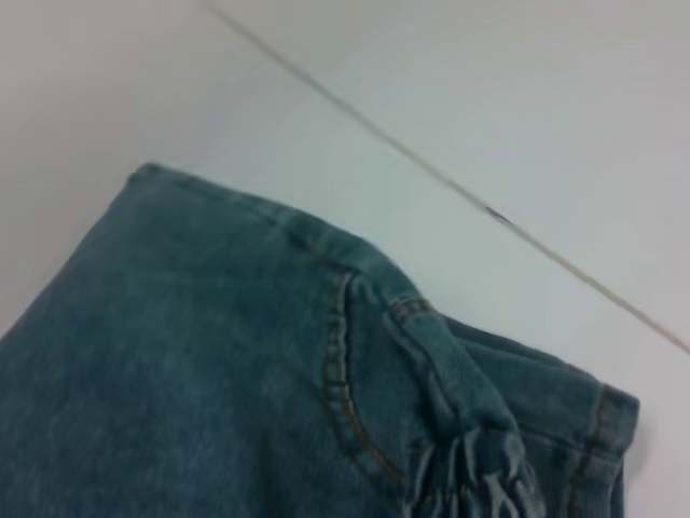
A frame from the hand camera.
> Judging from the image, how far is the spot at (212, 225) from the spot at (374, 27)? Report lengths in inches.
7.7 inches
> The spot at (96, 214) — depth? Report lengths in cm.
30.7 centimeters
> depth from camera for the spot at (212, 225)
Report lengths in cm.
31.0 centimeters
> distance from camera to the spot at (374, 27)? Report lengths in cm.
42.7 centimeters
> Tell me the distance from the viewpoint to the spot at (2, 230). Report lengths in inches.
11.5 inches
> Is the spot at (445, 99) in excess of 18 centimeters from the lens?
yes
